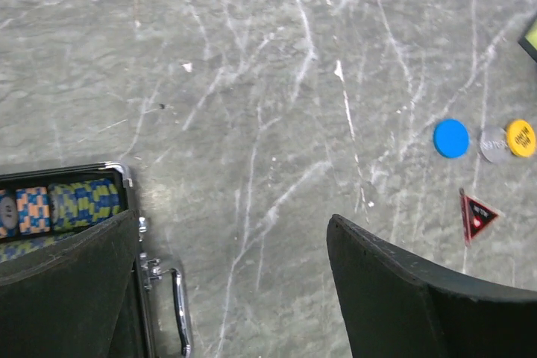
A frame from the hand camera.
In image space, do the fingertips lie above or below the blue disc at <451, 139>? The fingertips appear below the blue disc at <451, 139> in the photo.
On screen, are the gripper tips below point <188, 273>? No.
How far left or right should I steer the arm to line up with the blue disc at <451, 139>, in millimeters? It's 264 mm right.
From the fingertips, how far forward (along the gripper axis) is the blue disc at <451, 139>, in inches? Still 8.5 in.
